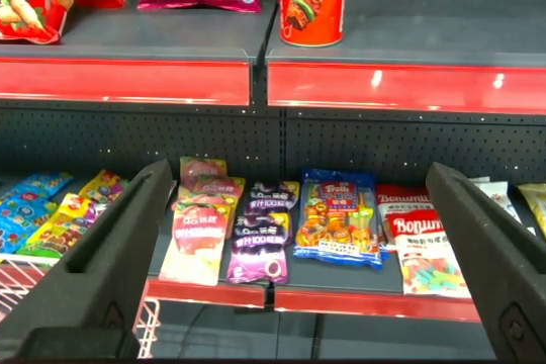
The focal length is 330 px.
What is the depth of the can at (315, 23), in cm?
33.0
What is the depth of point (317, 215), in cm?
65.4
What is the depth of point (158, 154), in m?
0.761
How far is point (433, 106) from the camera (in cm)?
30.0
